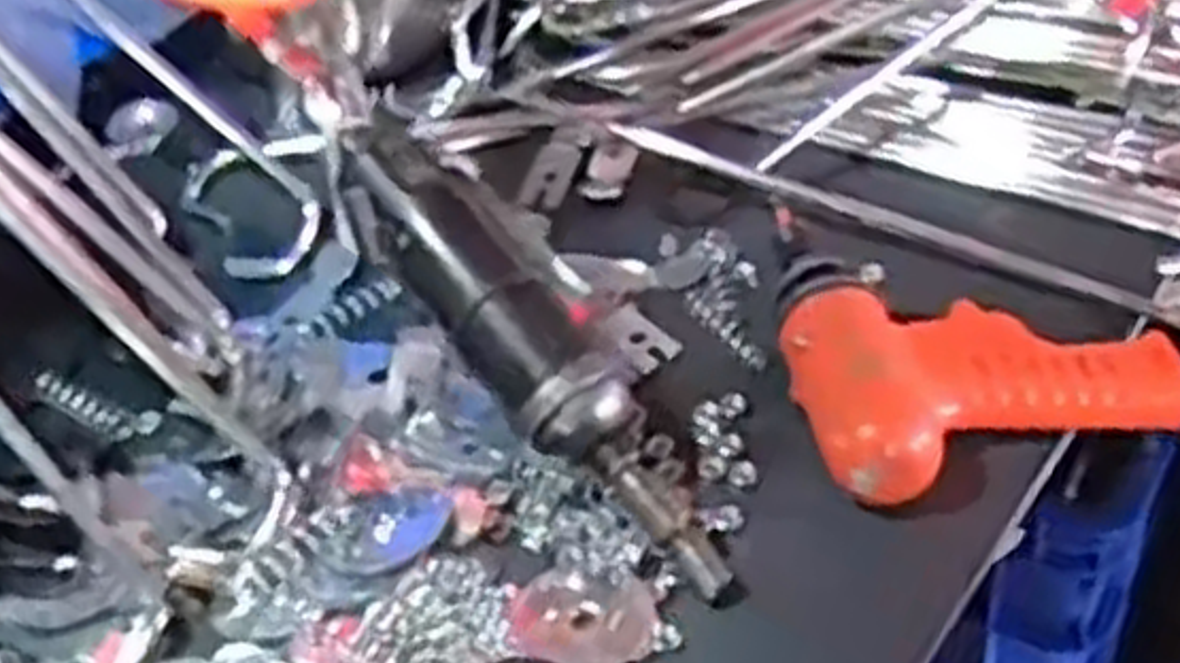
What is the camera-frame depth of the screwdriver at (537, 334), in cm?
53.6
